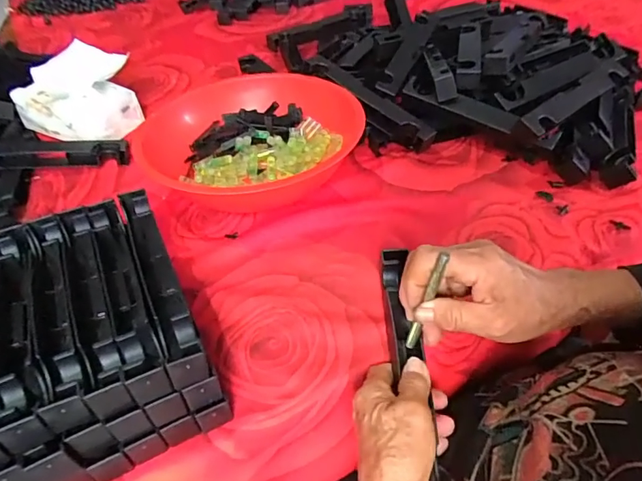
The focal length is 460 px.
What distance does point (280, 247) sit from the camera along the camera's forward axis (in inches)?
18.89

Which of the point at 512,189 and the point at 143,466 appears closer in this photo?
the point at 143,466

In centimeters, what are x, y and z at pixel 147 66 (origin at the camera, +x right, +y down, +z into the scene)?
(-32.4, -32.4, 86.5)

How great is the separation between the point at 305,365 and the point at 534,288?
0.604 feet

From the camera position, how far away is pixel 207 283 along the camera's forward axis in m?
0.46

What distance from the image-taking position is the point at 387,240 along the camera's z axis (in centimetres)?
48.2

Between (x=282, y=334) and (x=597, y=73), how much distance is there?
529mm

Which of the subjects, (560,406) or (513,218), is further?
(513,218)

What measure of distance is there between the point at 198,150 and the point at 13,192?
0.23m

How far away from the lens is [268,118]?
0.60 m

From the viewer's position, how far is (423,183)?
1.766 ft

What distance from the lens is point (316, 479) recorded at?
0.39m

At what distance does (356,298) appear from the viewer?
42.6 centimetres

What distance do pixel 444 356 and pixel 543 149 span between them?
11.62 inches

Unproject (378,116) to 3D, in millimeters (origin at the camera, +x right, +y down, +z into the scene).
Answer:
(71, -153, 576)

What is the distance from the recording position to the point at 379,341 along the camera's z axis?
0.39 meters

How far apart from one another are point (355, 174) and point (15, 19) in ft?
3.79

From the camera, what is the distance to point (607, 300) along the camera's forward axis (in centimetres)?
32.4

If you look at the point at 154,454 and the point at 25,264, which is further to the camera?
the point at 25,264

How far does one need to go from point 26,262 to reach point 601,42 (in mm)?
746

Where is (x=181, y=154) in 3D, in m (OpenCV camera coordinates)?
(-0.174, -0.107, 0.579)

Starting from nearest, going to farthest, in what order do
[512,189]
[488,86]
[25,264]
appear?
[25,264]
[512,189]
[488,86]

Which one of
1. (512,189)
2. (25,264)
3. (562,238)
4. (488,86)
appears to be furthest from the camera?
(488,86)
